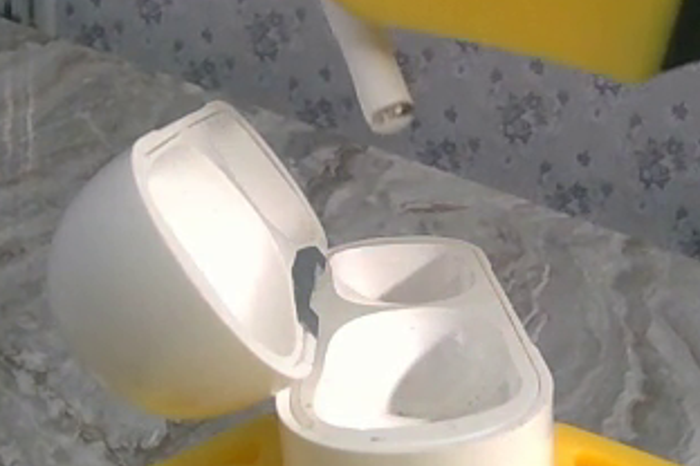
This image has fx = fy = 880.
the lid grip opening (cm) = 2.0
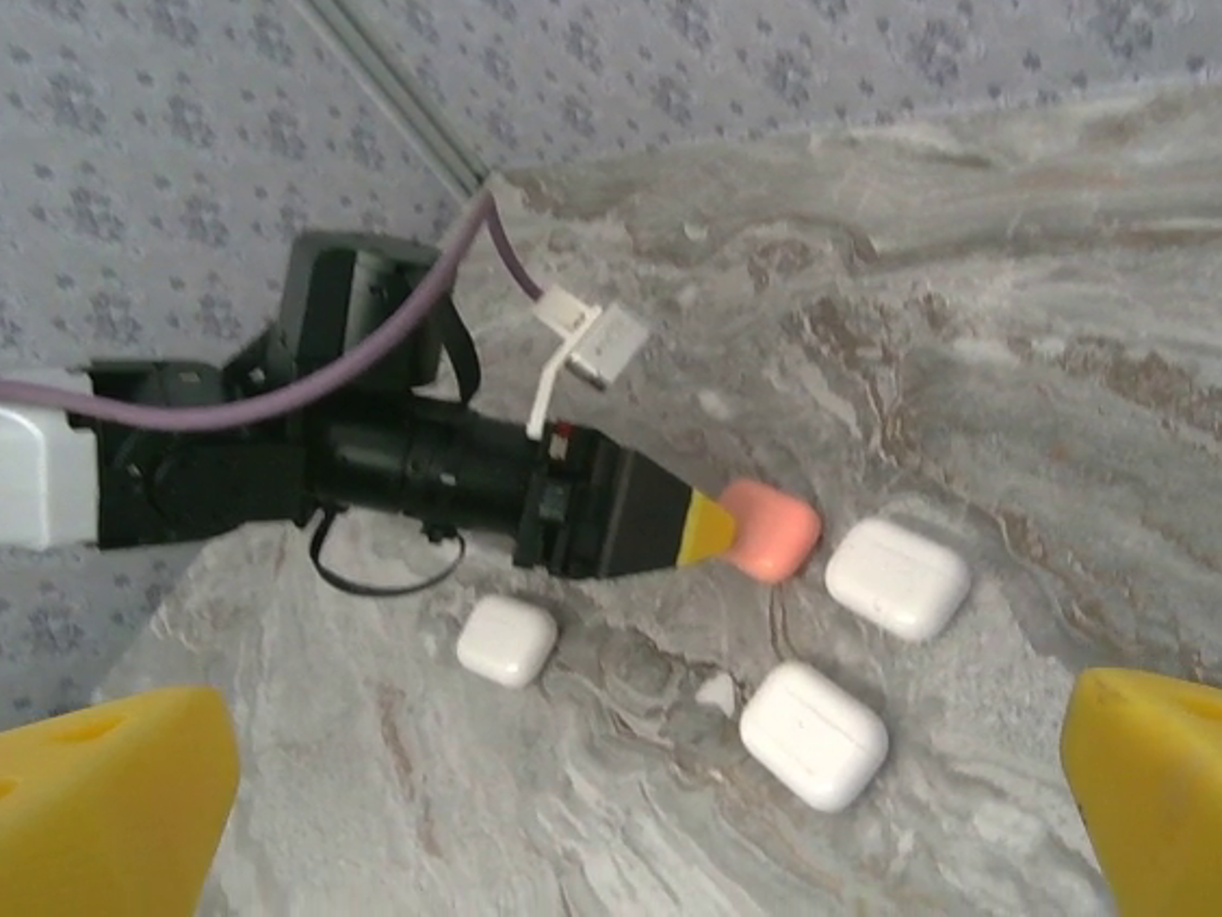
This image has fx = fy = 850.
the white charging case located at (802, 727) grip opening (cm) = 5.7
